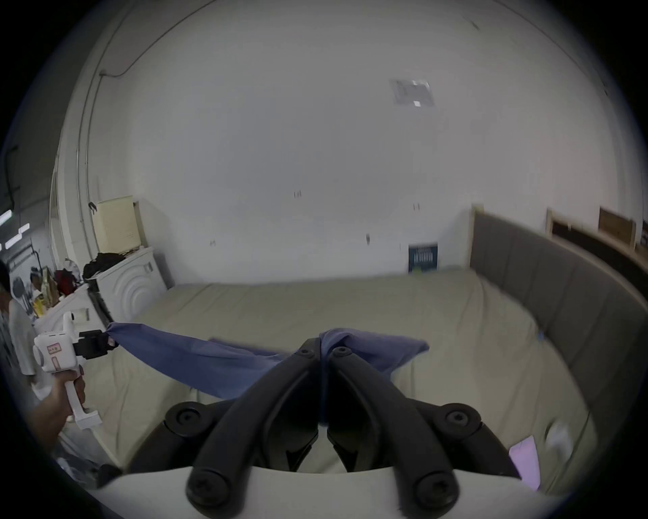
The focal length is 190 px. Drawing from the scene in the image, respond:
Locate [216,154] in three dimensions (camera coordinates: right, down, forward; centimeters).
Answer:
(-63.9, -62.0, 90.8)

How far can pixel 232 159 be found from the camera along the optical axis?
911 mm

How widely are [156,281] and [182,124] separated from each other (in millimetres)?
1179

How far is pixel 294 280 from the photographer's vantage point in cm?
113.2

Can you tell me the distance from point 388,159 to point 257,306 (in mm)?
935

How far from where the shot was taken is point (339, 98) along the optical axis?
0.727 meters

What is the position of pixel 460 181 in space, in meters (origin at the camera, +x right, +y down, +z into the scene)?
(0.715, -0.408, 0.786)

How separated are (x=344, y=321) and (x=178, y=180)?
4.476ft

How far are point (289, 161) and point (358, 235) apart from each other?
524 millimetres

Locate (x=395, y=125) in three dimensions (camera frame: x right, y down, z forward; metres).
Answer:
(0.346, -0.655, 0.742)

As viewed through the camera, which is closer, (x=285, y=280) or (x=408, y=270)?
(x=408, y=270)

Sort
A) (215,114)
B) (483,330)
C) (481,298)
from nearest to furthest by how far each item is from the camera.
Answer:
(483,330) < (481,298) < (215,114)

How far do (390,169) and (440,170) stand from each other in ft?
0.877

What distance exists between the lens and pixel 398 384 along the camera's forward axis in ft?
1.261

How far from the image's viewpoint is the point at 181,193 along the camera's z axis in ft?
3.372

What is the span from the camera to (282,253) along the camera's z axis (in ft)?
3.545

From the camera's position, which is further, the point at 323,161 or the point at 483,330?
the point at 323,161

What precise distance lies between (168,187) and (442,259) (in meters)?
1.879

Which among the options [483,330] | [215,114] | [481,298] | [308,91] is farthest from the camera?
[215,114]

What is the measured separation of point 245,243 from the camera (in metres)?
1.092

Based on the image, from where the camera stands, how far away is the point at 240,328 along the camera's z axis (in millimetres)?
687

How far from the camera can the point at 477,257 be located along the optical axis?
30.01 inches

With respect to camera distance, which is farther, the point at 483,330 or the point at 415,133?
the point at 415,133
